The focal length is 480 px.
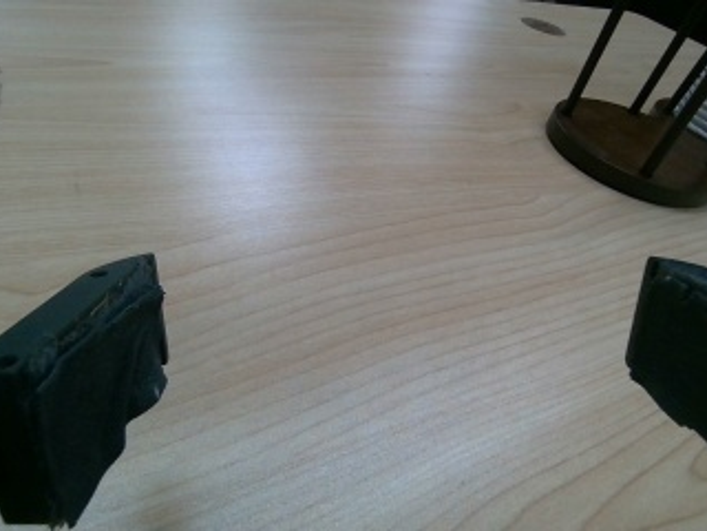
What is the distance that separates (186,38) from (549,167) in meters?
0.23

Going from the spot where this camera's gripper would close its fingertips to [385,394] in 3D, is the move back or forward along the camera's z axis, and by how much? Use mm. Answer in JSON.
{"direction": "forward", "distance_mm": 30}

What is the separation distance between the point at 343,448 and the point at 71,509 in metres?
0.08

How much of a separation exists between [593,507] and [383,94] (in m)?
0.24

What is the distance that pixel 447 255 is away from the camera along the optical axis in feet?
0.65

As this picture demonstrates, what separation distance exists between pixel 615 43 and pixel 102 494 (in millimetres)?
604

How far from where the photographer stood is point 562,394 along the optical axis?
0.515ft

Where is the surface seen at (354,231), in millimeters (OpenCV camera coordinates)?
(0, -14, 196)

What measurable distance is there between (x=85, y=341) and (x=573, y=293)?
0.18 meters

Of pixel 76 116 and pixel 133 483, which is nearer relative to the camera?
pixel 133 483

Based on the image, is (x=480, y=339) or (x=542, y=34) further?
(x=542, y=34)

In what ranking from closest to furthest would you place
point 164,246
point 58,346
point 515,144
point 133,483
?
1. point 58,346
2. point 133,483
3. point 164,246
4. point 515,144

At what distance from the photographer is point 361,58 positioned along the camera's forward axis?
0.33 meters

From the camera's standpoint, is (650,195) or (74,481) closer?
(74,481)

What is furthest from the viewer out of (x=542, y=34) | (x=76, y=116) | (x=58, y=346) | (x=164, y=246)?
(x=542, y=34)

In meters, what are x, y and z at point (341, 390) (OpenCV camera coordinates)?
(-0.004, 0.037, 0.141)

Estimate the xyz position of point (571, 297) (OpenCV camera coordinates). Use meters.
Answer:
(0.088, 0.013, 0.194)

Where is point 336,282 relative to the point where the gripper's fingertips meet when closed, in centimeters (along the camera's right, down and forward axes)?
(-1.4, -0.2, 5.9)

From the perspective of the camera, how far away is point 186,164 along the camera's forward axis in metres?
0.20

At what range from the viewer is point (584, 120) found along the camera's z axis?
30.0 centimetres

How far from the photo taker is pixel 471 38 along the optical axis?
41.9cm

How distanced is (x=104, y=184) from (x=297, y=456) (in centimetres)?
13.1

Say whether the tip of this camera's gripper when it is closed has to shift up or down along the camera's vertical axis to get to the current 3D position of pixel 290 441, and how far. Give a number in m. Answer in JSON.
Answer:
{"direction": "down", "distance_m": 0.039}

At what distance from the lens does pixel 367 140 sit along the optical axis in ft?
0.83

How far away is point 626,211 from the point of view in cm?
25.4

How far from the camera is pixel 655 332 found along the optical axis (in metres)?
0.08

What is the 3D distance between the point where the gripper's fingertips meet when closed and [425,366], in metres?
0.05
